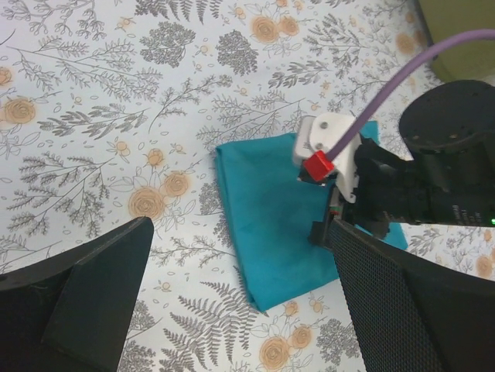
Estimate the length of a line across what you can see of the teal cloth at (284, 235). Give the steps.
Physical size ≈ 20.0 cm
Edge pixels: (260, 139), (300, 295)
Apparent size = √((300 − 260)² + (295 − 139)²) = 161 px
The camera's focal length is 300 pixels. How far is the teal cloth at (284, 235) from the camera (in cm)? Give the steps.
Depth = focal length × physical size / apparent size = 300 × 20.0 / 161 = 37.3 cm
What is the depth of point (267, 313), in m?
0.37
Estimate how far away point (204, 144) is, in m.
0.37
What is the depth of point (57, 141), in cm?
31.9
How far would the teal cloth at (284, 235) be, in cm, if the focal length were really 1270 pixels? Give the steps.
Depth = focal length × physical size / apparent size = 1270 × 20.0 / 161 = 157.8 cm
